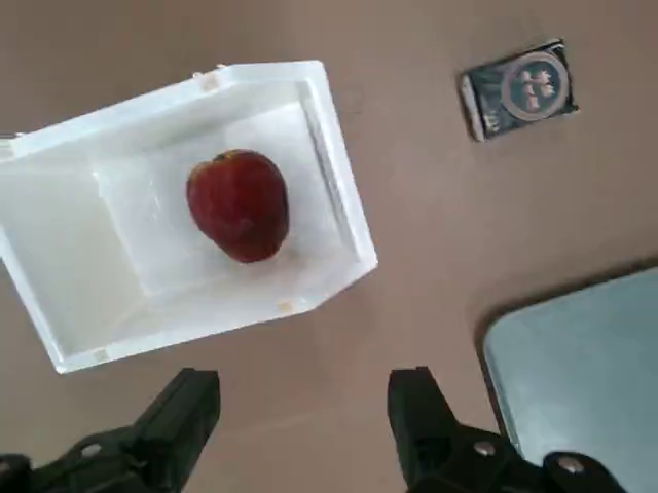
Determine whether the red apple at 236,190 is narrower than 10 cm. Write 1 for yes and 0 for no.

1

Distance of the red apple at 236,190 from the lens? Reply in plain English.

About 27.7 cm from the camera.

